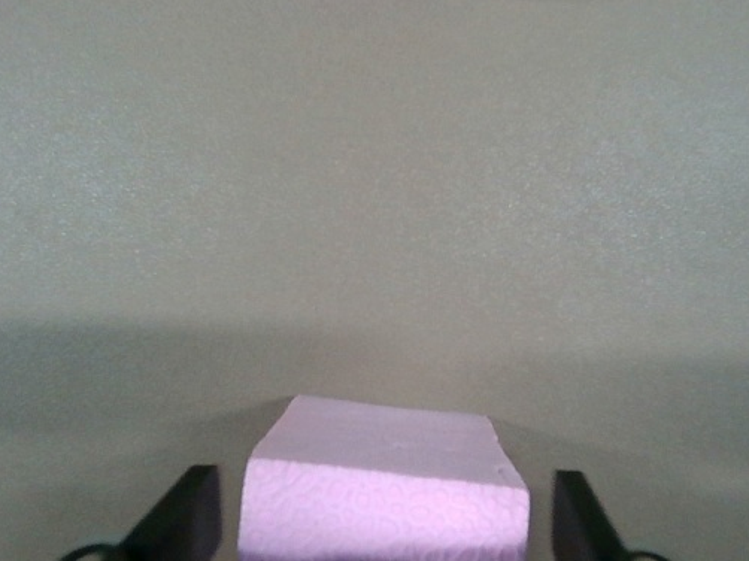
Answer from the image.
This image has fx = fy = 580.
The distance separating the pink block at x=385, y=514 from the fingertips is 54 millimetres.
